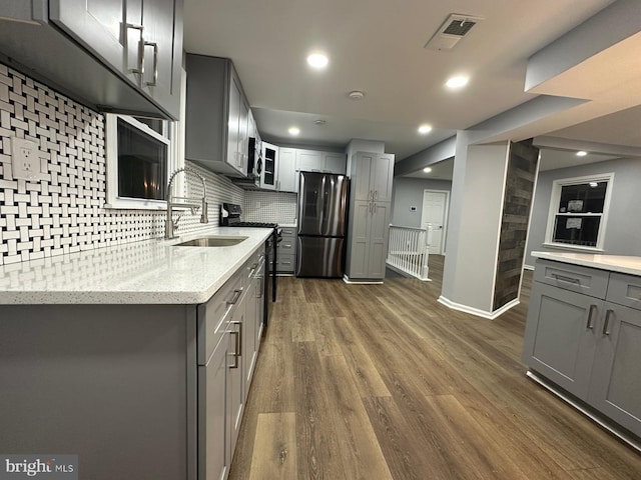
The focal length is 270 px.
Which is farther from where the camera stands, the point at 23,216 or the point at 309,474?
the point at 309,474

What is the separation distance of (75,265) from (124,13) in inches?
31.9

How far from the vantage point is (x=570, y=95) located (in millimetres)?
1883

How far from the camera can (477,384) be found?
1.90m

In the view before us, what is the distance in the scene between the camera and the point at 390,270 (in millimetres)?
6074

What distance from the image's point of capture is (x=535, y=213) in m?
6.20

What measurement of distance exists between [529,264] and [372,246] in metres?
4.52

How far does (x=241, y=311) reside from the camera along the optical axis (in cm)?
126

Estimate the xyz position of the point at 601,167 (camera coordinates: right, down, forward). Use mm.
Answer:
(5220, -1349, 4957)

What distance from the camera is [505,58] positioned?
6.03 feet

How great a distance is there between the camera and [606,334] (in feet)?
4.94

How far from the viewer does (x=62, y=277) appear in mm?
731

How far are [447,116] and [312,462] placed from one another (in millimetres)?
3271

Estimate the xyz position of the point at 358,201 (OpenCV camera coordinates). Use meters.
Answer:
(0.62, -0.64, 4.41)

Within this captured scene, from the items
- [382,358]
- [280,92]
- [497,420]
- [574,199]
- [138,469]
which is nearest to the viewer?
[138,469]

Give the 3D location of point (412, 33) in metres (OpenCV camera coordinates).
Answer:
(0.56, -1.27, 1.63)

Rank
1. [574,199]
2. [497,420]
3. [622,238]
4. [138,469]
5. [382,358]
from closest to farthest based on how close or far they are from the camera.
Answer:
1. [138,469]
2. [497,420]
3. [382,358]
4. [622,238]
5. [574,199]

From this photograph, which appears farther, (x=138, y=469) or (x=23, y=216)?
(x=23, y=216)

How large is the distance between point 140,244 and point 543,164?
7091mm

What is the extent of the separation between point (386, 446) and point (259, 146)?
3.86 m

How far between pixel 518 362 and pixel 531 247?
5.35 metres

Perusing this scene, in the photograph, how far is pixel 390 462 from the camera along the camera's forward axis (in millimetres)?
1255

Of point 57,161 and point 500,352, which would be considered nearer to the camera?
point 57,161
